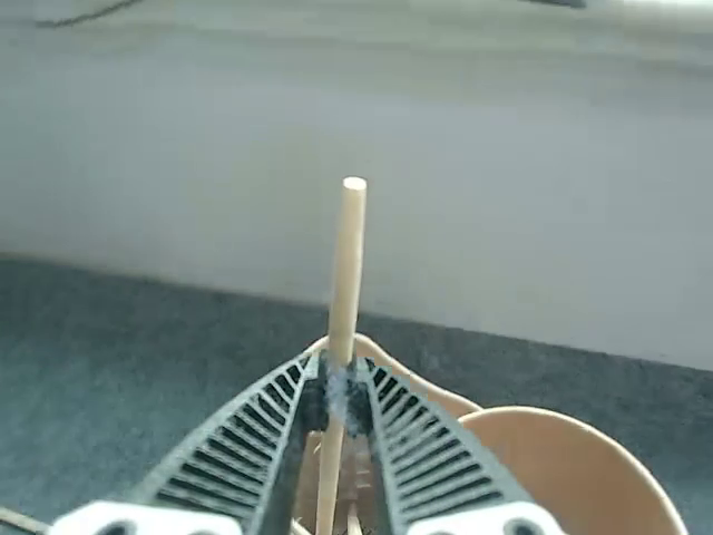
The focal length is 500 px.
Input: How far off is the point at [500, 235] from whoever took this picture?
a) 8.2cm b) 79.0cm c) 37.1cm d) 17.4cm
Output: c)
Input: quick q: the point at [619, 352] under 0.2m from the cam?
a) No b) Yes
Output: a)
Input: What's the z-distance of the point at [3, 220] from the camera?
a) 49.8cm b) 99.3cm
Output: a)
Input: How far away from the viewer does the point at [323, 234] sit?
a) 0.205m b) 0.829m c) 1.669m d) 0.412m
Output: d)
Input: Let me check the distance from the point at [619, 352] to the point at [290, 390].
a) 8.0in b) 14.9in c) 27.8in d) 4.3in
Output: b)
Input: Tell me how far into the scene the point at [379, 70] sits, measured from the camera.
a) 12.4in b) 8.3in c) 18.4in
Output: a)
